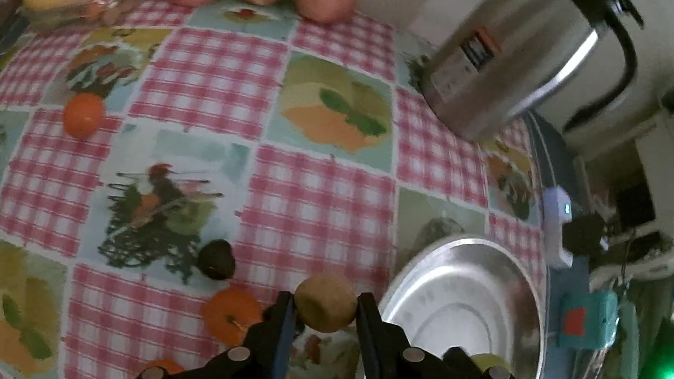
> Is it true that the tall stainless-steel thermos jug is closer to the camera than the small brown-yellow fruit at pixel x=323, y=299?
no
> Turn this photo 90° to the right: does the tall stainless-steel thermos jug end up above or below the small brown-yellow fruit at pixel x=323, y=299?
below
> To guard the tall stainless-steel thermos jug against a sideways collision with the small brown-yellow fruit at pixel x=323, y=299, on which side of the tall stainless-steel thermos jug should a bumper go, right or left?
left
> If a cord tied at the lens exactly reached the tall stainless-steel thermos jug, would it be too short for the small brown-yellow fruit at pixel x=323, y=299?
no
